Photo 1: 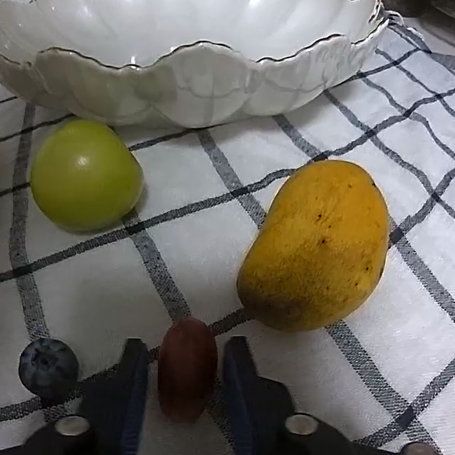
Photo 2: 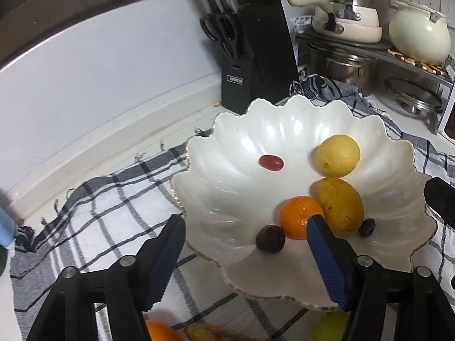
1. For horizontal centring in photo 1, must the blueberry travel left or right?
right
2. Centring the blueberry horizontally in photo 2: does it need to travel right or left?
left
